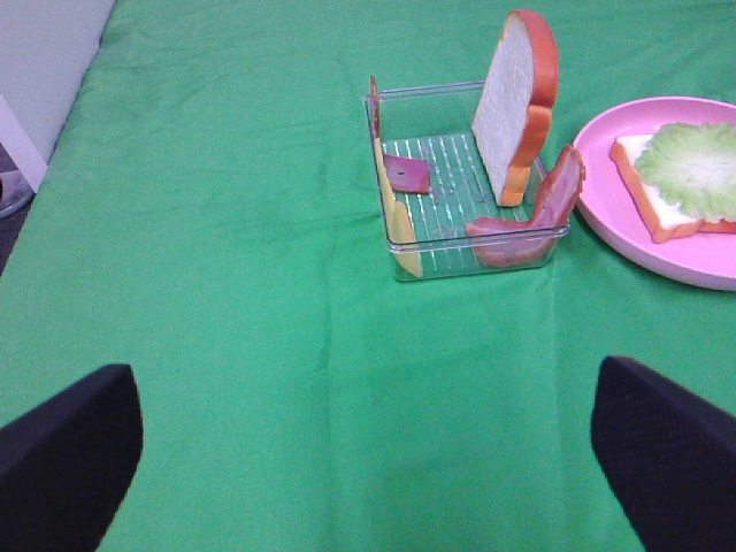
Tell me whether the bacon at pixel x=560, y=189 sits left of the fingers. no
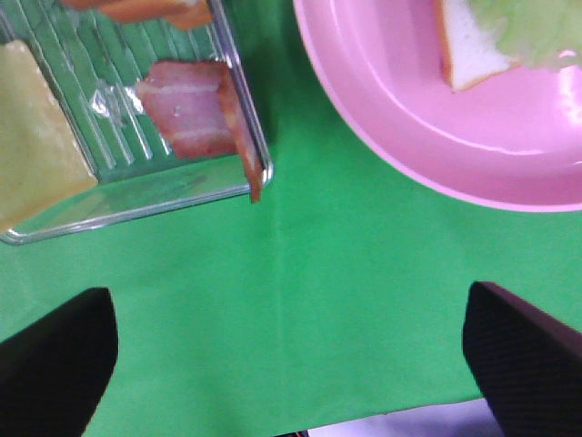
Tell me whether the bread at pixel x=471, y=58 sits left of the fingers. no
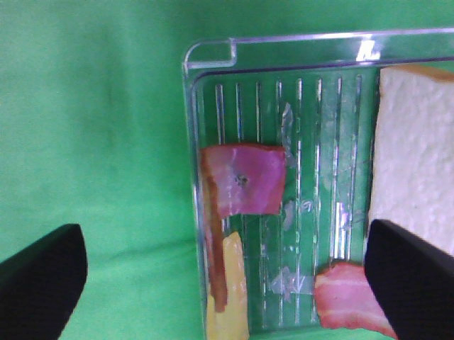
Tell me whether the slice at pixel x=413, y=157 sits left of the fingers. no
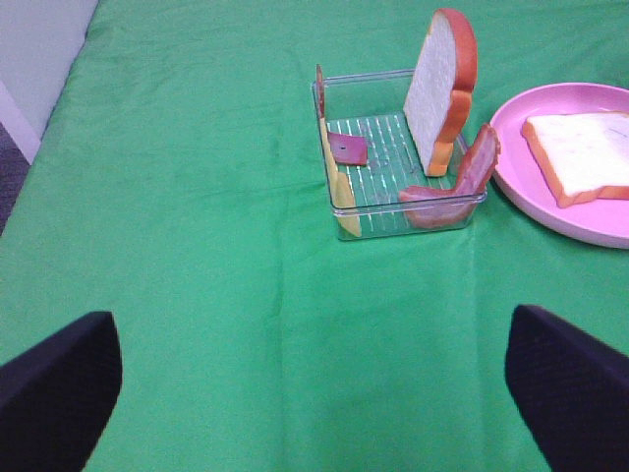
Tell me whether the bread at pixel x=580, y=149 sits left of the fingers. no
